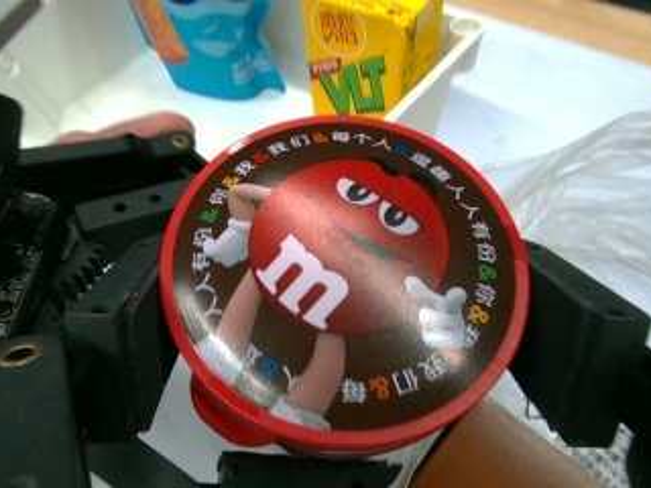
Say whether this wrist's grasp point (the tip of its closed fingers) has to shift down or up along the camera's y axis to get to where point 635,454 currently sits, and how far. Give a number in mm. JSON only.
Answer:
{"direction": "down", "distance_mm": 24}

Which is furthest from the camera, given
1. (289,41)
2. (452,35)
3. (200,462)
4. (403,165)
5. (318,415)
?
(289,41)

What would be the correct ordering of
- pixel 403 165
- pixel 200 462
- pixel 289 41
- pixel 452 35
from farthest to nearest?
pixel 289 41 > pixel 452 35 > pixel 200 462 > pixel 403 165

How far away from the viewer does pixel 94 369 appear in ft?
0.221

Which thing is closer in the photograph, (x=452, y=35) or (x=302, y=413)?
(x=302, y=413)

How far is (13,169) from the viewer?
108 mm

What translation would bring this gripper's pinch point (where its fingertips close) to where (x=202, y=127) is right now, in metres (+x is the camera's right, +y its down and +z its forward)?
(-0.097, -0.100, 0.227)

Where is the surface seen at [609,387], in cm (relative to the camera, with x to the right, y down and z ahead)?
(4.6, 2.3, 7.5)

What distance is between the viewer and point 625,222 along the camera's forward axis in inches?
9.24

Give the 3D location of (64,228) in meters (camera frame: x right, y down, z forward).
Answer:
(-0.072, -0.004, 0.116)

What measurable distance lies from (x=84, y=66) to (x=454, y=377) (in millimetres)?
403

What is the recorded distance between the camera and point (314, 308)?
0.076 meters

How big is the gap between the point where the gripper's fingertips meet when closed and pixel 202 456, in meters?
0.152

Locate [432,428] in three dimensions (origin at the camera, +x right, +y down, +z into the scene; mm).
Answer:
(17, 29, 70)

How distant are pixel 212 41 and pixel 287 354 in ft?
0.961

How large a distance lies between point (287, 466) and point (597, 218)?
22.0 centimetres

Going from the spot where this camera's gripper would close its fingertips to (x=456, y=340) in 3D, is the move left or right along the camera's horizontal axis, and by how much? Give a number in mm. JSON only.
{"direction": "right", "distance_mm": 21}

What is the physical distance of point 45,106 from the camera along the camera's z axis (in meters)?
0.343

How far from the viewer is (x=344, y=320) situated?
0.249 ft

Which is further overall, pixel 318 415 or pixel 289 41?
pixel 289 41

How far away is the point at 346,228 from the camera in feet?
0.273

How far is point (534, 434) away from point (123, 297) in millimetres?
155

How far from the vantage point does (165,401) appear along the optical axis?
22.8cm

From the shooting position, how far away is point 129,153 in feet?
0.418

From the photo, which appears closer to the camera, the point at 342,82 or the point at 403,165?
the point at 403,165

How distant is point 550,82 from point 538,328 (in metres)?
0.310

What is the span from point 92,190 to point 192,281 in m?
0.072
